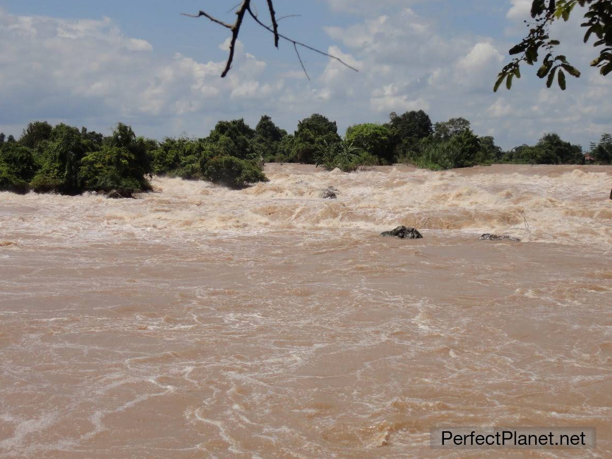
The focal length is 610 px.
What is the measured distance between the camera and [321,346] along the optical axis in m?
6.67

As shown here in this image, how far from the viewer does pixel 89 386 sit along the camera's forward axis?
5.52m

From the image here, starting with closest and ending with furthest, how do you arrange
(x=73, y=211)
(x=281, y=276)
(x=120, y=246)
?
(x=281, y=276) → (x=120, y=246) → (x=73, y=211)

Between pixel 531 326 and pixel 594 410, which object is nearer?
pixel 594 410

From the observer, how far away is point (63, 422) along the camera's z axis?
4846 mm

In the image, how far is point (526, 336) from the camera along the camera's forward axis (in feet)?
23.1

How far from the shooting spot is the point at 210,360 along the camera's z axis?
6.19 m

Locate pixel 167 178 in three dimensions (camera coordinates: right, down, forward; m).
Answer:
(-6.13, -2.27, 27.10)

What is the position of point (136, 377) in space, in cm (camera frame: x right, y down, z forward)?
(-159, 139, 573)

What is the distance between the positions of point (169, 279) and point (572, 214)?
11.6 m

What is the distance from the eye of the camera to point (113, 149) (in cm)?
2286

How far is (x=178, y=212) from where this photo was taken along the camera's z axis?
17888mm

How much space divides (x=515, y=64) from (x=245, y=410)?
12.1 feet

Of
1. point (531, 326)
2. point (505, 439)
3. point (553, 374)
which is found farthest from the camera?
point (531, 326)

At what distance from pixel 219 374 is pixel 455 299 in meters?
4.19

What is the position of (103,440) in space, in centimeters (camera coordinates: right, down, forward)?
(-151, 159, 457)

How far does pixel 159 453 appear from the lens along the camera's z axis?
4404 mm

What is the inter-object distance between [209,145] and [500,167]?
12960 mm

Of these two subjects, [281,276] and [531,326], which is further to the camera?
[281,276]

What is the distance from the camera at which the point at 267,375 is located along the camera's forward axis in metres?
5.83

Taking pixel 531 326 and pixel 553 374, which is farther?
pixel 531 326

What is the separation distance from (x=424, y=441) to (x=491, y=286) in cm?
547

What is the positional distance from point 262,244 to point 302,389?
856 centimetres
